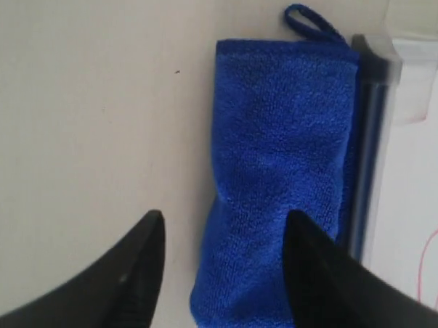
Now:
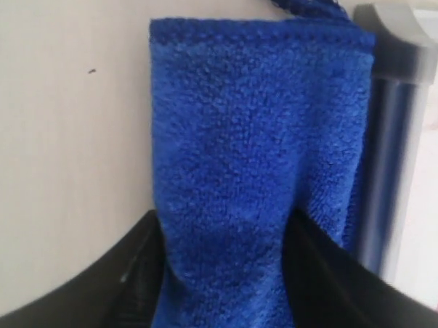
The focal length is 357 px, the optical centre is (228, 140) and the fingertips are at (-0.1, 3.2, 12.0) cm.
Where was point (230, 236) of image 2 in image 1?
[257, 176]
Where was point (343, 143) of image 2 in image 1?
[337, 119]
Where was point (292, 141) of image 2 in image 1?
[301, 115]
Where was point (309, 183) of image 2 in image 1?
[313, 146]
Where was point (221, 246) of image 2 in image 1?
[251, 182]
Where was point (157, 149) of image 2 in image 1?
[215, 118]
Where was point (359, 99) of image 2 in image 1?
[346, 91]
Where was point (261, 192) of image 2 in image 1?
[278, 147]
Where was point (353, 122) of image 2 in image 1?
[343, 105]
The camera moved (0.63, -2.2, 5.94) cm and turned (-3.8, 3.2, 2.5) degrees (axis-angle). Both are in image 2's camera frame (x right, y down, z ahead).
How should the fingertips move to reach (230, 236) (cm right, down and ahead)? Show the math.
Same point in image 1: (257, 176)
Lens distortion: small
With the camera's turn undone = (257, 176) rotated by (3.8, -3.2, -2.5) degrees = (238, 151)
Shift in y = 151 − 236 = -85 px
Pixels from centre = 151 − 140 = 11 px
Depth = (focal length × move down − pixels from centre × move ahead) ÷ shift = (357 × (-2.2) − 11 × 5.94) ÷ (-85) = (-785.4 − 65.34) ÷ (-85) = -850.74 ÷ (-85) = 10.0 cm
Right of the camera = (x − centre x) × depth ÷ focal length = (230 − 228) × 10.0 ÷ 357 = 0.1 cm
Down from the camera = (y − centre y) × depth ÷ focal length = (236 − 140) × 10.0 ÷ 357 = 2.7 cm
From the fingertips = (right, down, depth) − fingertips = (0.1, 2.7, 10.0) − (-0.1, 3.2, 12.0) = (0.2, -0.5, -2.0) cm
Between the fingers? maybe
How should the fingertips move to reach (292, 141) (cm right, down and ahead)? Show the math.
Same point in image 1: (301, 115)
Lens distortion: small
With the camera's turn undone = (301, 115) rotated by (3.8, -3.2, -2.5) degrees = (279, 89)
Shift in y = 89 − 141 = -52 px
Pixels from centre = 89 − 140 = -51 px
Depth = (focal length × move down − pixels from centre × move ahead) ÷ shift = (357 × (-2.2) − (-51) × 5.94) ÷ (-52) = (-785.4 − (-302.94)) ÷ (-52) = -482.46 ÷ (-52) = 9.3 cm
Right of the camera = (x − centre x) × depth ÷ focal length = (292 − 228) × 9.3 ÷ 357 = 1.7 cm
Down from the camera = (y − centre y) × depth ÷ focal length = (141 − 140) × 9.3 ÷ 357 = 0.0 cm
From the fingertips = (right, down, depth) − fingertips = (1.7, 0.0, 9.3) − (-0.1, 3.2, 12.0) = (1.8, -3.2, -2.7) cm
Between the fingers? no
